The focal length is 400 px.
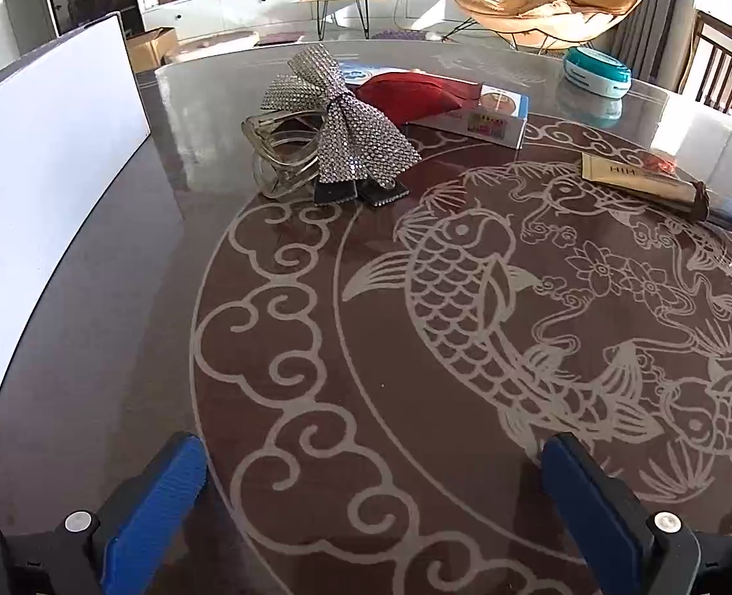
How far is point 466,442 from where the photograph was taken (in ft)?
0.373

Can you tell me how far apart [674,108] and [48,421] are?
60.1 cm

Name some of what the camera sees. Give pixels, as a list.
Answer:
- clear glass dish [281, 157]

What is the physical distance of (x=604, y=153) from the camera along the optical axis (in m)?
0.231

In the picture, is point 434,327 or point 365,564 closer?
point 365,564

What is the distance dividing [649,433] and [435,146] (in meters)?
0.186

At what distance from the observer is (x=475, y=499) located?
4.03 inches

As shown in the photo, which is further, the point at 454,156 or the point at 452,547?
the point at 454,156

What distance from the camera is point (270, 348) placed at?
13.6 centimetres

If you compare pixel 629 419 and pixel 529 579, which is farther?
pixel 629 419

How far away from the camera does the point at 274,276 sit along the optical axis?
15.8 cm

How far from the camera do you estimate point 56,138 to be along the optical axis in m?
0.155

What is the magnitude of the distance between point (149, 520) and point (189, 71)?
44.4 centimetres

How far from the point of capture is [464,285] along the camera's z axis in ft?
0.503

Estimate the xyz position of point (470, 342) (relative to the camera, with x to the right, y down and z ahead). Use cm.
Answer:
(3.7, 1.6, 13.7)

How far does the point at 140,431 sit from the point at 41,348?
3.05 inches

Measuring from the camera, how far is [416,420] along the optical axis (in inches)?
4.69

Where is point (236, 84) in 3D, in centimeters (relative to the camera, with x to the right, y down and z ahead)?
(-11.5, -19.2, 30.9)
